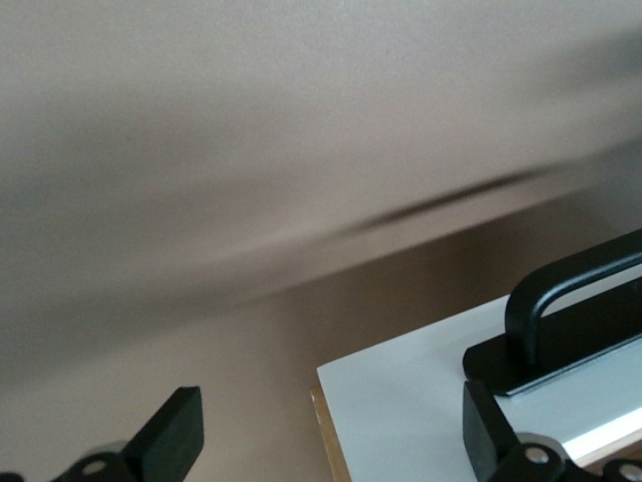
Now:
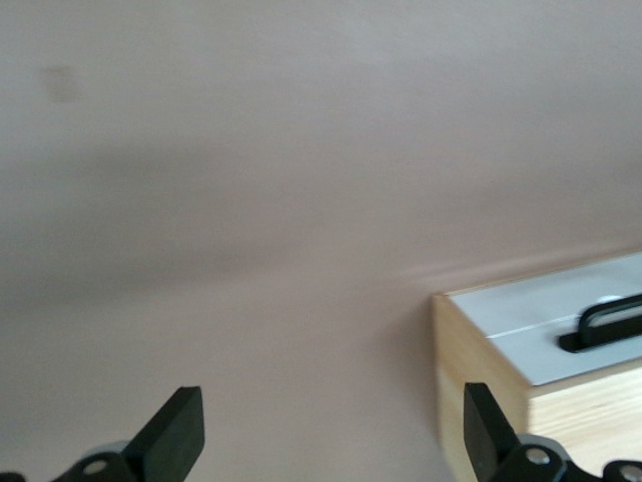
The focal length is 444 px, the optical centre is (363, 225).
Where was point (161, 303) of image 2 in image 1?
out of view
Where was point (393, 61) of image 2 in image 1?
[126, 17]
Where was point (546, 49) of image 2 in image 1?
out of view
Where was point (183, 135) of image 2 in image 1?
out of view
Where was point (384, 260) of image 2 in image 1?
[207, 368]
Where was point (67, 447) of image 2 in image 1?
out of view
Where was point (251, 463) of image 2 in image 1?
out of view
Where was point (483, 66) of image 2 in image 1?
[327, 12]
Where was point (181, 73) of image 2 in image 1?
out of view
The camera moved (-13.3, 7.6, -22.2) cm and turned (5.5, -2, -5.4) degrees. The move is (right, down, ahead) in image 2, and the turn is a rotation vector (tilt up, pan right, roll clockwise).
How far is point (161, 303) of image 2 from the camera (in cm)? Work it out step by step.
Same point in image 1: out of view, so can't triangulate
Estimated depth ≈ 46.7 cm
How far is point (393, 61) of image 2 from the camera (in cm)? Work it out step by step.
Same point in image 1: (126, 17)
Lens distortion: small
Without the rotation = (126, 17) rotated by (-5.5, 2, 5.4) degrees = (172, 51)
Shift in x = 172 - 393 = -221 px
Pixels from centre = 172 - 363 = -191 px
Depth = (focal length · move right - pixels from centre · move ahead) / shift = (444 · (-13.3) - (-191) · (-22.2)) / (-221) = (-5905.2 - 4240.2) / (-221) = -10145.4 / (-221) = 45.9 cm
